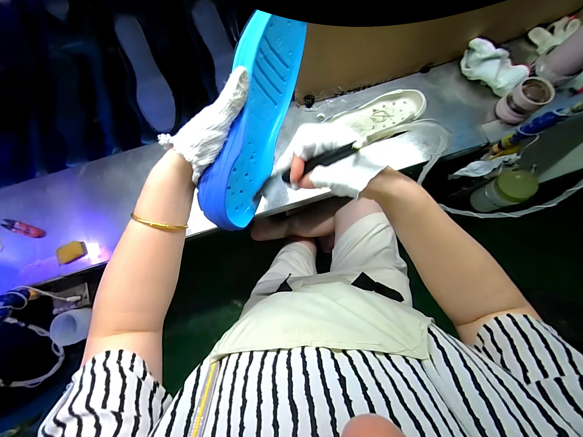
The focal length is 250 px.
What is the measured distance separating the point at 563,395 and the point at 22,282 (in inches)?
33.39

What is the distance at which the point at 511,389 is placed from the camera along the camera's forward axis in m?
0.179

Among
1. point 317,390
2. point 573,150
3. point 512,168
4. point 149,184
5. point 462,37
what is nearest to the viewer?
point 317,390

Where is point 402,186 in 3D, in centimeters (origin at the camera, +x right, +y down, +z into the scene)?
(11.1, -3.3, 25.5)

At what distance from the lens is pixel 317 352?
19.9 cm

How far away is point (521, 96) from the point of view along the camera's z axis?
1.722ft

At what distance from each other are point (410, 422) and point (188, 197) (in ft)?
0.926

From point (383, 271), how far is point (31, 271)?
75.7cm

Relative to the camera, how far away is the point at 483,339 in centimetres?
25.3

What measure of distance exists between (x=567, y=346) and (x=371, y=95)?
21.54 inches

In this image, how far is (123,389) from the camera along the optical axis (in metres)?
0.214

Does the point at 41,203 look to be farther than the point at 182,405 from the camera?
Yes

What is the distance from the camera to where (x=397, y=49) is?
0.549 metres

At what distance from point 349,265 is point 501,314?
338 mm

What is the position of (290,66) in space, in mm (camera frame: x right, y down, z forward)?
(-1, -205, 341)

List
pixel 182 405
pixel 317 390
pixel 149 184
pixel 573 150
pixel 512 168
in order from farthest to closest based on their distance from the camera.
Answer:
pixel 573 150 > pixel 512 168 > pixel 149 184 > pixel 182 405 > pixel 317 390

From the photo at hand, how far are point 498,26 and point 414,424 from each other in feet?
2.536

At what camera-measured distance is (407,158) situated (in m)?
0.569

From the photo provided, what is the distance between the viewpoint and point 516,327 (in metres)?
0.238

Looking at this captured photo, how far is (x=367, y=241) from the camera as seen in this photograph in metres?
0.567

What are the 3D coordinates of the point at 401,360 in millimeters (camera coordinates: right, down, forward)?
(87, 112, 201)

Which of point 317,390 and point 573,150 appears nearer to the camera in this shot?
point 317,390
